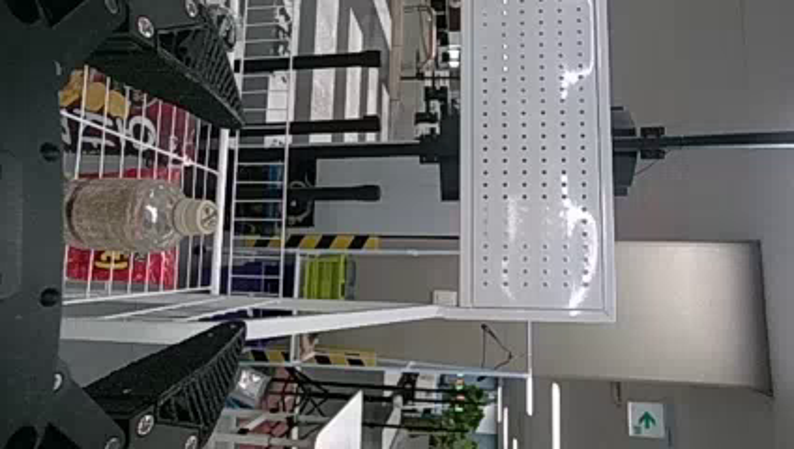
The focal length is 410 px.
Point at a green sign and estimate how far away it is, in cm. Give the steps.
Position in the image: (646, 420)
Edges: (628, 420), (663, 420)
Size in the image = 663 - 628 = 35 px
Real size ≈ 22.5 cm
Distance = focal length × real size / size in the image = 410 × 22.5 / 35 = 263.6 cm
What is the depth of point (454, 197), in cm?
160.9
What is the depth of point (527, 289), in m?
0.511
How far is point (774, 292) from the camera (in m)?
1.986
